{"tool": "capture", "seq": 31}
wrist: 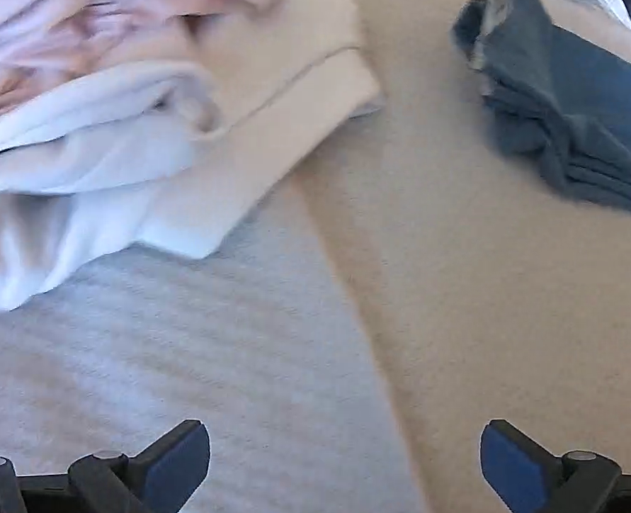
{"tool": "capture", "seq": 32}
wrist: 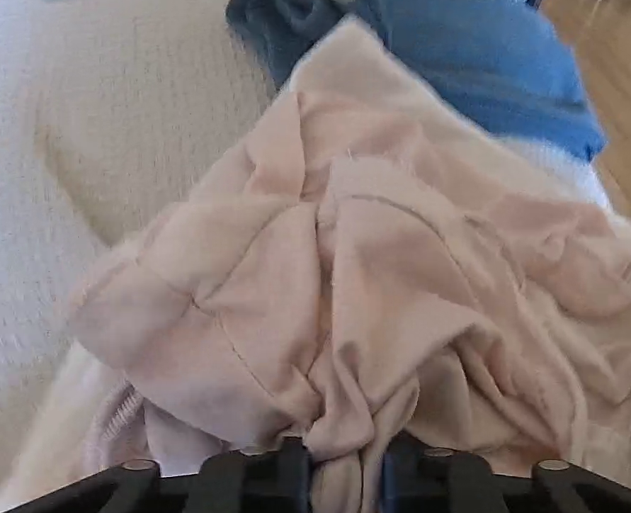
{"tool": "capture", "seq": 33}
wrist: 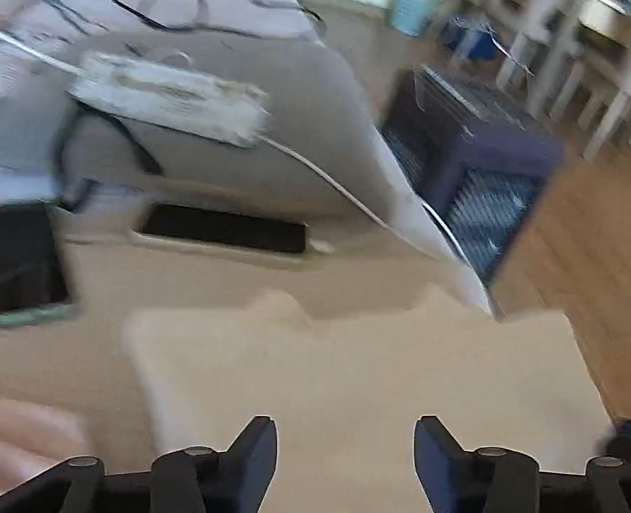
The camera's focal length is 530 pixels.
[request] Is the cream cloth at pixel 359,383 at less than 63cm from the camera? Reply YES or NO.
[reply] YES
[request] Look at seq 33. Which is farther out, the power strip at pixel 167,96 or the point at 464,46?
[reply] point at 464,46
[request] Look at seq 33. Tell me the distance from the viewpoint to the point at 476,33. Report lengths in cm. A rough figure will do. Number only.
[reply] 272
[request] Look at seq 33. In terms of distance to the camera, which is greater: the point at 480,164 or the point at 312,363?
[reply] point at 480,164
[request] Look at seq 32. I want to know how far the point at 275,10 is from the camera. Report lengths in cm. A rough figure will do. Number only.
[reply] 30
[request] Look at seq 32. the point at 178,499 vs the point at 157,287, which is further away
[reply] point at 157,287
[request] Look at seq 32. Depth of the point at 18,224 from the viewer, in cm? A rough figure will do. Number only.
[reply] 23
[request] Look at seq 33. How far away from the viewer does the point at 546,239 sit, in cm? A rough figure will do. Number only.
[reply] 151
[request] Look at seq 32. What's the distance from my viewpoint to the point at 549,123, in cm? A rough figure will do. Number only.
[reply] 35
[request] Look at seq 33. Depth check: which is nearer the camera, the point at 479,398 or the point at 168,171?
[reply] point at 479,398
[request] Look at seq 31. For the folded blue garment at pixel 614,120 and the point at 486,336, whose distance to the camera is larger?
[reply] folded blue garment at pixel 614,120
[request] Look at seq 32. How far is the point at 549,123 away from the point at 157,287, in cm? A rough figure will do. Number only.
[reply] 31
